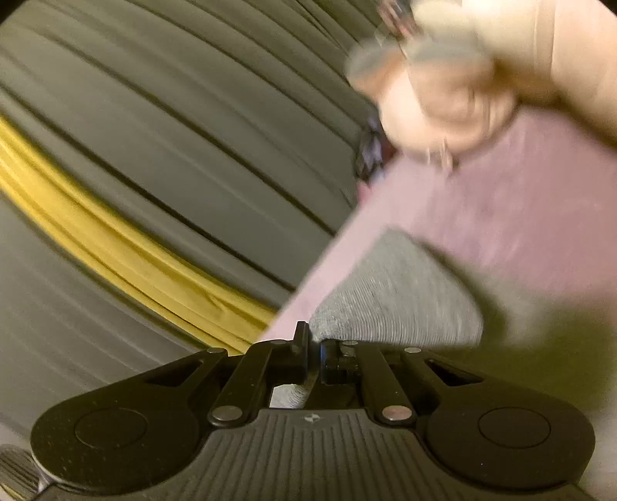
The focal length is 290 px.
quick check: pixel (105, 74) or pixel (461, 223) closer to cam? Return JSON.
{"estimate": "pixel (461, 223)"}

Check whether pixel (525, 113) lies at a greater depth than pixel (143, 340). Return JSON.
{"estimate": false}

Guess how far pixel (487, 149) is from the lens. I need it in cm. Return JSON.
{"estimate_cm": 27.2}

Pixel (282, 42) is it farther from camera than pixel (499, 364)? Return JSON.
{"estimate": true}

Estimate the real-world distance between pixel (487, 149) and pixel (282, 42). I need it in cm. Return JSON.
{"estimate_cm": 97.0}

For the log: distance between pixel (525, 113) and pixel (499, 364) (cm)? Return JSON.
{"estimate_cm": 29.5}

